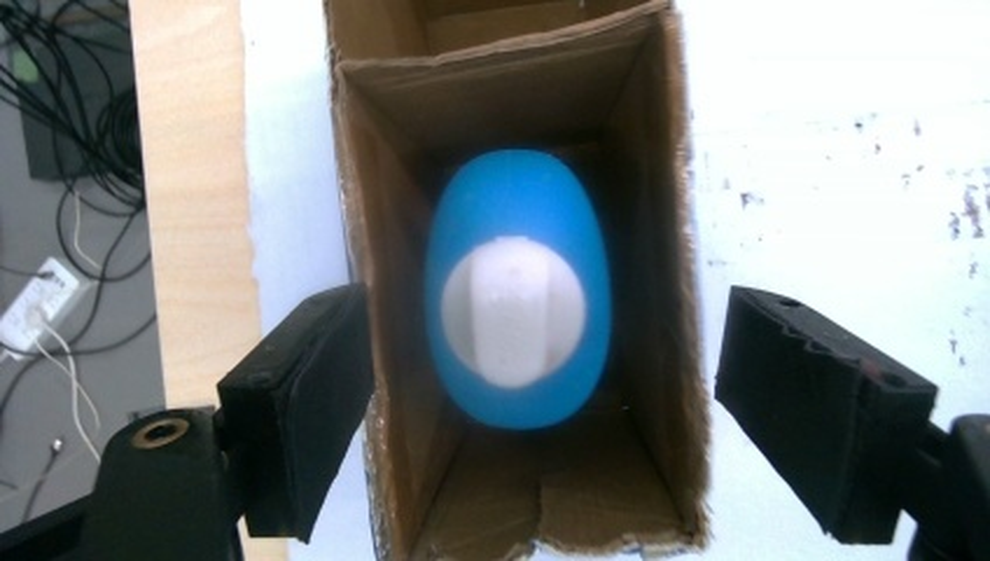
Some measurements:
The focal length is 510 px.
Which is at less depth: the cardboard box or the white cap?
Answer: The white cap.
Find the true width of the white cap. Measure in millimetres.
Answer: 32 millimeters.
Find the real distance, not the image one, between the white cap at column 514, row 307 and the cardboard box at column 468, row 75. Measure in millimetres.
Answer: 87 millimeters.
